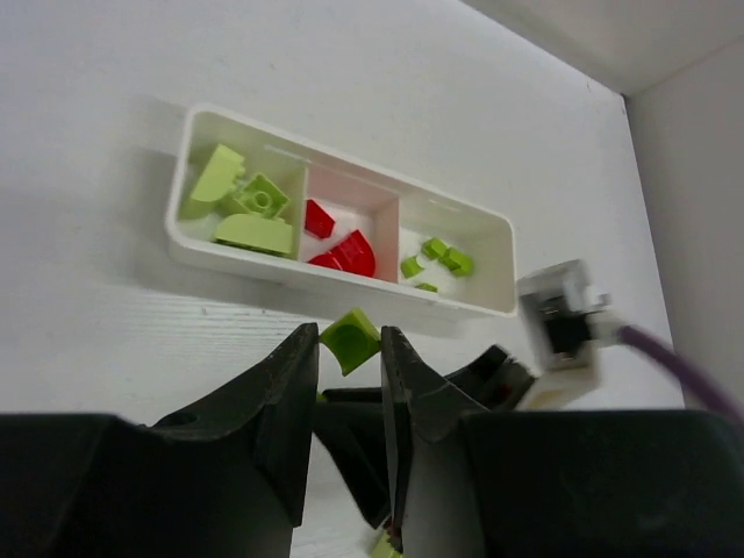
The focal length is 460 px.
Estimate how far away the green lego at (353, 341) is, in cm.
15.0
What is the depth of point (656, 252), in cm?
72.5
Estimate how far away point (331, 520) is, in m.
0.330
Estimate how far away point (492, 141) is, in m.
0.537
